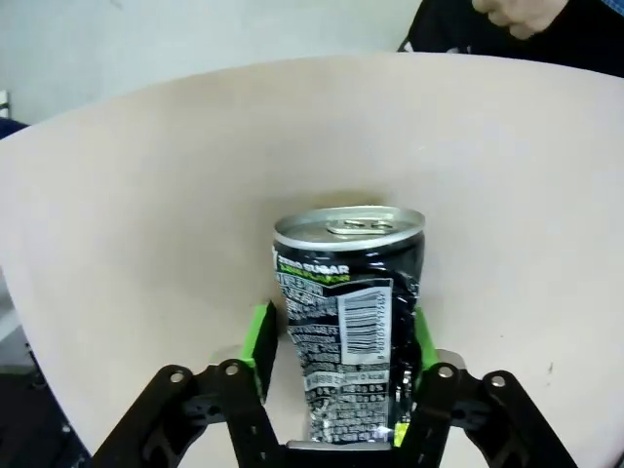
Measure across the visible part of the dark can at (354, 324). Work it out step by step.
Real size ≈ 4.4 cm
Endpoints: (289, 322), (415, 326)
Apparent size = √((415 − 289)² + (326 − 322)²) = 126 px
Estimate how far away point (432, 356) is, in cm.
10.9
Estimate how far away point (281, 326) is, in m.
0.159
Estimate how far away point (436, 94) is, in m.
0.130
